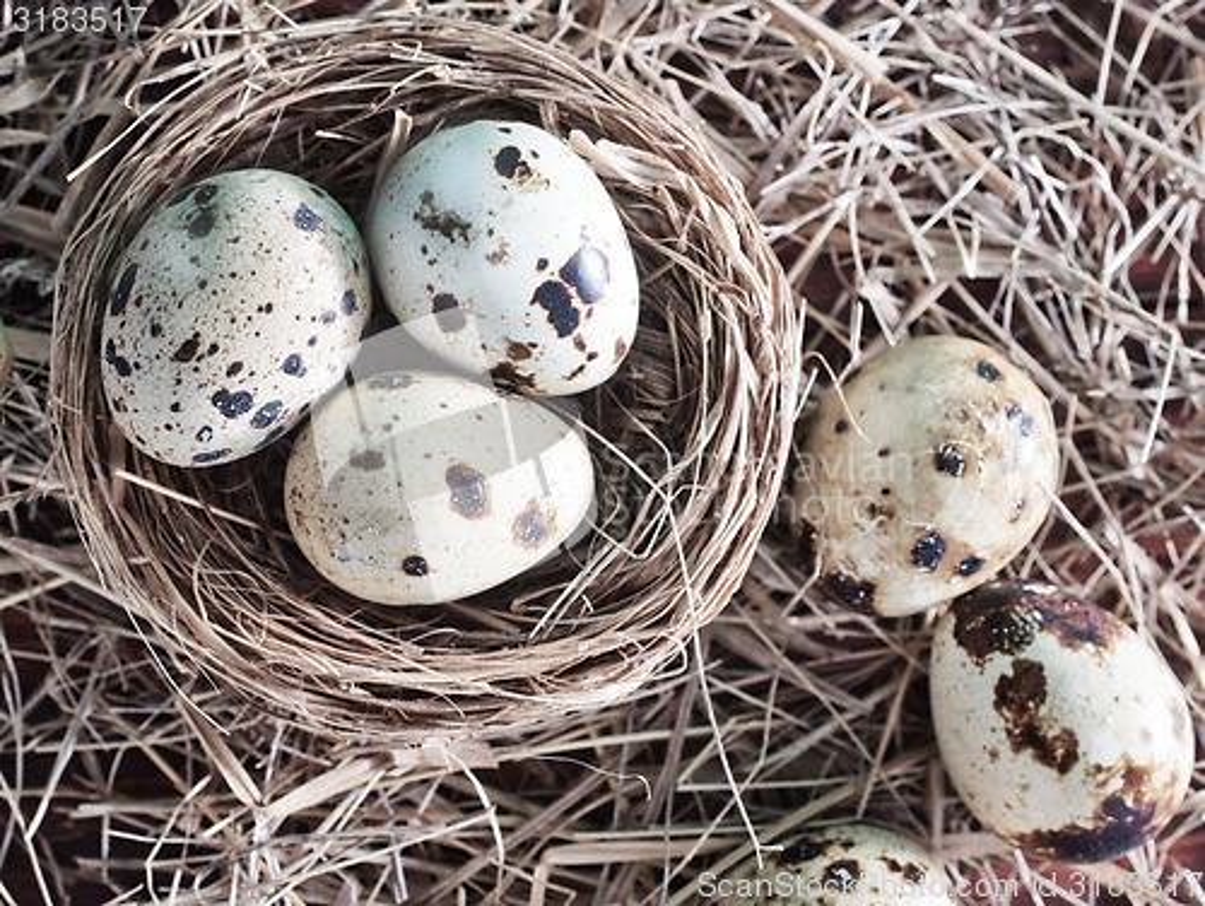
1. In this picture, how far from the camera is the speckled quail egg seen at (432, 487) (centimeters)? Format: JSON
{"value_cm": 17.5}
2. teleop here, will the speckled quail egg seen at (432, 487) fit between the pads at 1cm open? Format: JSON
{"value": false}
